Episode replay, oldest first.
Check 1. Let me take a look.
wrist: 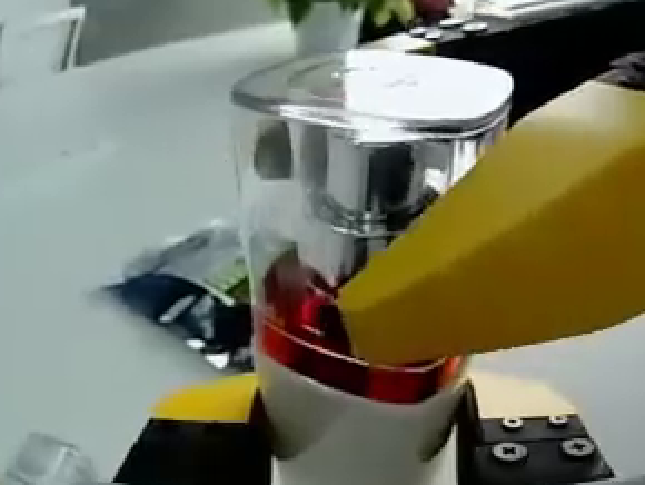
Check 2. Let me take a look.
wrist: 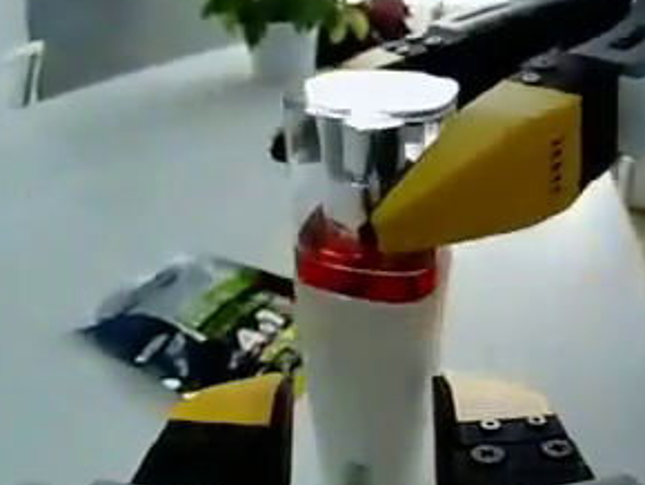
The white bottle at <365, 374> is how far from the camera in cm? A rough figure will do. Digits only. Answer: 11
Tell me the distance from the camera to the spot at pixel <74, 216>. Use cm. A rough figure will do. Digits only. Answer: 43
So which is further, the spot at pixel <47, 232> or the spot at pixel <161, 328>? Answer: spot at pixel <47, 232>
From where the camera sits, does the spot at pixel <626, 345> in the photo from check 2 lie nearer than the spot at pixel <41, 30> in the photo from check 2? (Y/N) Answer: Y
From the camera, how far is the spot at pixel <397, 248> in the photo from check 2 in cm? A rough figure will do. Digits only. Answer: 9
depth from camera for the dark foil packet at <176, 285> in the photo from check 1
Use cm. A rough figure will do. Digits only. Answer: 29
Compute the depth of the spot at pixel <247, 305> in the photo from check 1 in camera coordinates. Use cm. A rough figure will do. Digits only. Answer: 27
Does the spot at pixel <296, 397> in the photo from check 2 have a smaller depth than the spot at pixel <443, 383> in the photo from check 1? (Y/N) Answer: N
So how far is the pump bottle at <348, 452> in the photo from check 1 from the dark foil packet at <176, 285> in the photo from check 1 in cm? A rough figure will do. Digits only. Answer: 22
